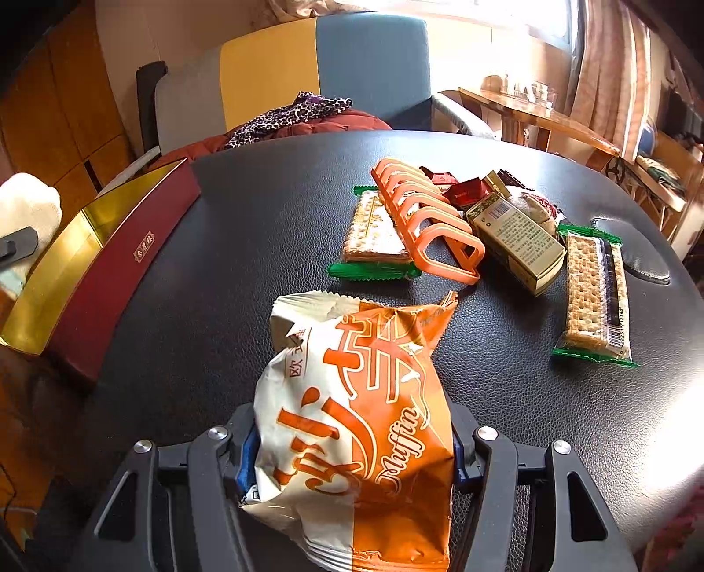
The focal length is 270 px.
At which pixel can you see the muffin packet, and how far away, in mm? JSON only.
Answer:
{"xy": [357, 422], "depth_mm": 69}

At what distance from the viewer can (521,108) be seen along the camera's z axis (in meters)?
0.522

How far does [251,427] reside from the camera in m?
0.079

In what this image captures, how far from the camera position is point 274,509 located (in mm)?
62

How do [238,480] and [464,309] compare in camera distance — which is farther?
[464,309]

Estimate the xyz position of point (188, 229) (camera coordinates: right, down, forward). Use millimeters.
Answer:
(-170, -84, 238)

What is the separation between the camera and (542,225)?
6.13 inches

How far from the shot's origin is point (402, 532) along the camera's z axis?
2.50 inches

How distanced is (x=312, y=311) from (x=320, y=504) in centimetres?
7.5

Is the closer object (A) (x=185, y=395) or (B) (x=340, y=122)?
(A) (x=185, y=395)

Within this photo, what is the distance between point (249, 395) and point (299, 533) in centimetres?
8.0

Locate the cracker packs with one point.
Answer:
[594,299]

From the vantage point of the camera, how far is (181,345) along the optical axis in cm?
15.1

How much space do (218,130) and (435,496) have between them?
1.176 m

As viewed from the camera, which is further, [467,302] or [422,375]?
[467,302]

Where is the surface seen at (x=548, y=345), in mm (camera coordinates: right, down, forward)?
(118, 22, 130)

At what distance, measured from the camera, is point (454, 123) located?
0.517 metres

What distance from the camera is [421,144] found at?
0.329 meters

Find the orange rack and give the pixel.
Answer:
(427, 220)

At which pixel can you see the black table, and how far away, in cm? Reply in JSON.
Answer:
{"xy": [246, 246], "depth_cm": 20.7}

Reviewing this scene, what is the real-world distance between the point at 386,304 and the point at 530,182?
0.278m

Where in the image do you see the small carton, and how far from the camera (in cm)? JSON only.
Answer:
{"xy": [515, 243], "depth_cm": 14.3}
